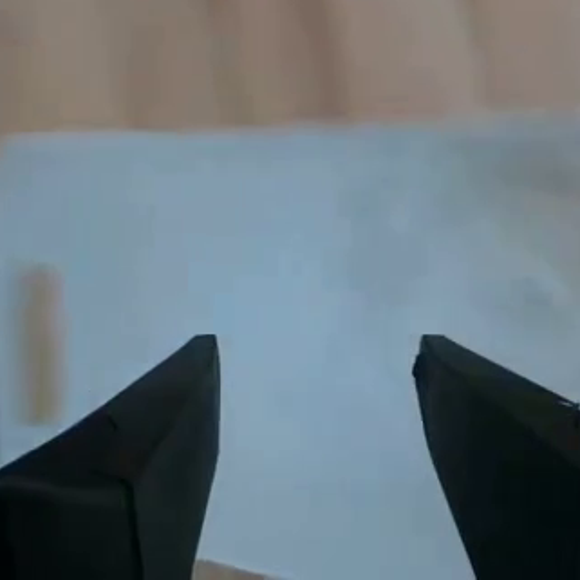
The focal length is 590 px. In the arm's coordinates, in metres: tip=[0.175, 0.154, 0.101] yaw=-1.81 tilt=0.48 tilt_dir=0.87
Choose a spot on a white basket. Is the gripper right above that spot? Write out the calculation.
White basket: at (373, 273)
Going straight down, the gripper lands at: (431, 270)
Error right in the image ≈ -0.021 m
Error up in the image ≈ -0.003 m
Image right, in the arm's axes = (cos(yaw), sin(yaw)) = (cos(-1.81), sin(-1.81)) = (-0.237, -0.972)
Image up, in the arm's axes = (-sin(yaw), cos(yaw)) = (0.972, -0.237)
Move = error right × image right + error up × image up = -0.021 × (-0.237, -0.972) + (-0.003) × (0.972, -0.237) = (0.002, 0.021) m
Goal = tip + move = (0.175, 0.154) + (0.002, 0.021) = (0.177, 0.175) m
Length of the move = √(0.002² + 0.021²) = 0.021 m
Lined up (within 0.02 m)? 0.021 ≥ 0.02, so no
